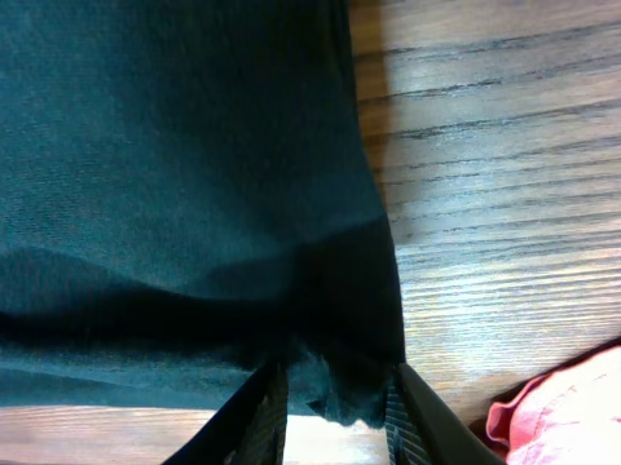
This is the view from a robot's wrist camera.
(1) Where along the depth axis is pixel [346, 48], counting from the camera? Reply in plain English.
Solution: Measured from the camera, pixel [346, 48] is 7.3 centimetres away.
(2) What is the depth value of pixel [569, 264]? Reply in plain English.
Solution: The camera sees pixel [569, 264] at a depth of 11.2 centimetres.
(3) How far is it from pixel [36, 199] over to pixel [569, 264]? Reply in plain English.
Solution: The straight-line distance between pixel [36, 199] and pixel [569, 264] is 13.5 centimetres.
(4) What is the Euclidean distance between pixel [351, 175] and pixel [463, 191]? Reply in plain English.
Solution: Straight-line distance, pixel [351, 175] to pixel [463, 191]: 2.9 centimetres.
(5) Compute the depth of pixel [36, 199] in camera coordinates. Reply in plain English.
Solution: The distance between the lens and pixel [36, 199] is 9.6 centimetres.
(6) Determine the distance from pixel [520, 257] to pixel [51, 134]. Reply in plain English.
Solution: Pixel [520, 257] and pixel [51, 134] sit about 11.5 centimetres from each other.
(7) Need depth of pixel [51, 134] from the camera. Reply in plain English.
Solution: From the viewpoint of this photo, pixel [51, 134] is 8.4 centimetres away.
